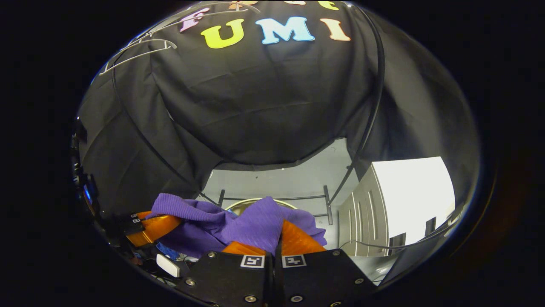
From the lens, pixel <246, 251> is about 7.9cm away.
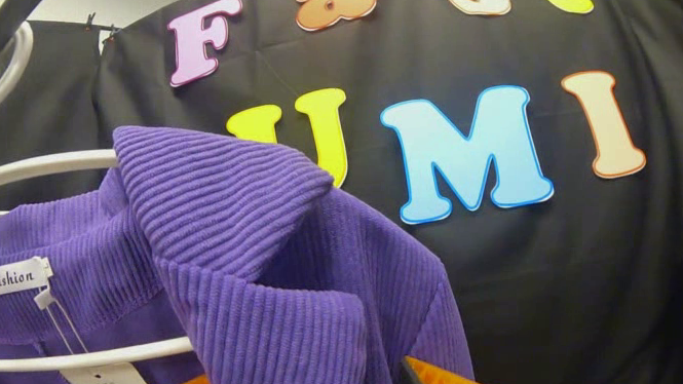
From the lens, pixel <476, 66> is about 81.1cm away.
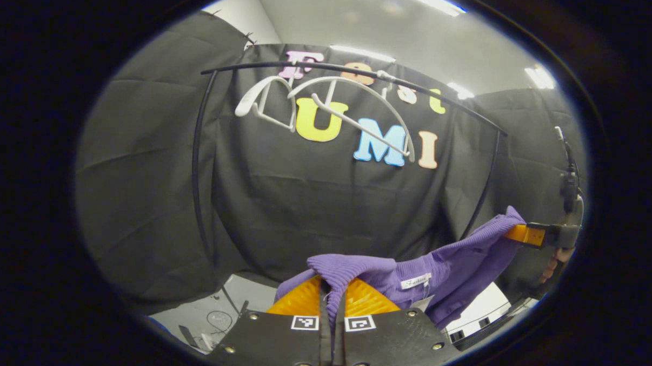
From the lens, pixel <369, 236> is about 108.2cm away.
